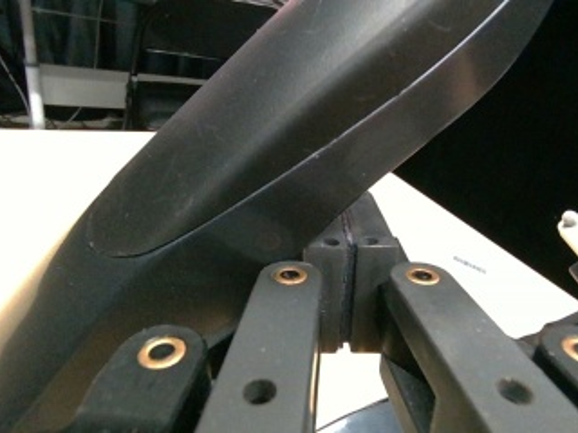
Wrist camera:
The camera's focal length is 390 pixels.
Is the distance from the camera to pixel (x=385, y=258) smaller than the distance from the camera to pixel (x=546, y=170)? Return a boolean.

true

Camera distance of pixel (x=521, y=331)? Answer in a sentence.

In this image, the depth of pixel (x=521, y=331) is roughly 12 inches.

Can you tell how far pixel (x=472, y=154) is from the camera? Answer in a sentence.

By my estimate, pixel (x=472, y=154) is 46 inches from the camera.

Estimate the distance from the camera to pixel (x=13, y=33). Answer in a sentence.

The distance from the camera to pixel (x=13, y=33) is 66 inches.

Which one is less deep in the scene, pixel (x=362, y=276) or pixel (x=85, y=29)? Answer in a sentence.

Of pixel (x=362, y=276) and pixel (x=85, y=29), the camera is closer to pixel (x=362, y=276).

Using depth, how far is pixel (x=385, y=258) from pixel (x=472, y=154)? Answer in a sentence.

The real-world distance between pixel (x=385, y=258) and pixel (x=472, y=154) is approximately 49 inches.

